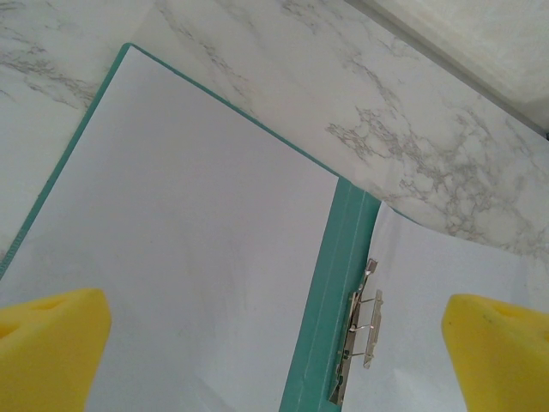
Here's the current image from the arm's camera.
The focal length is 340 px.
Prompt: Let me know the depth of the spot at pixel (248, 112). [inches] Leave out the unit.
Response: 11.7

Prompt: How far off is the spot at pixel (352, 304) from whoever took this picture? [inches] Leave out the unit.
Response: 12.4

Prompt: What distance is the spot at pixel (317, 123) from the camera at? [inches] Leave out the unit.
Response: 13.3

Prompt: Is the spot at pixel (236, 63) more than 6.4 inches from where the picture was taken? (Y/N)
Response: Y

